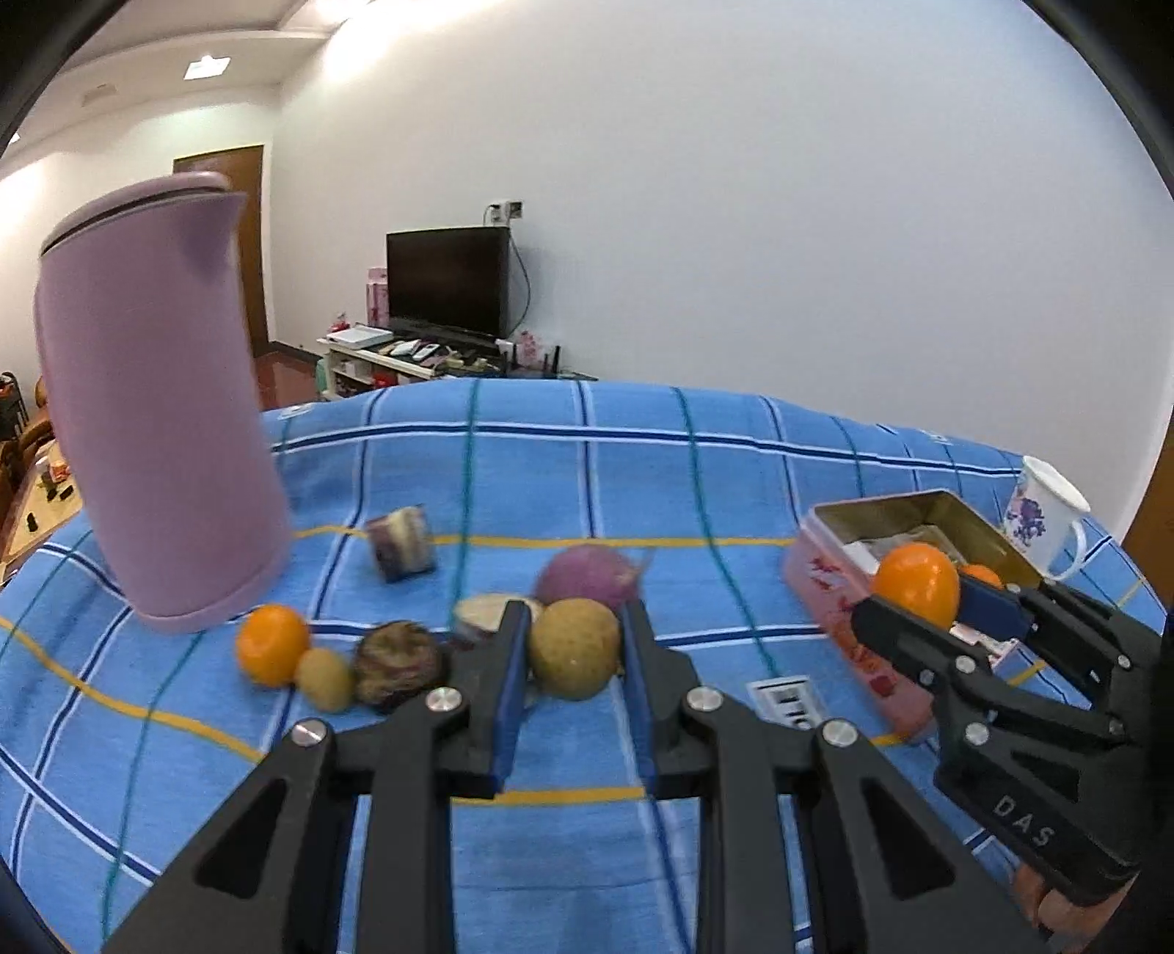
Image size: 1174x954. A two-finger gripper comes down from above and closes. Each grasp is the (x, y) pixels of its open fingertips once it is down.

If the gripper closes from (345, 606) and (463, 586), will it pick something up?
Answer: No

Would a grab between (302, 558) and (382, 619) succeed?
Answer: No

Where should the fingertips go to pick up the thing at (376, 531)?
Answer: [[339, 574], [464, 545]]

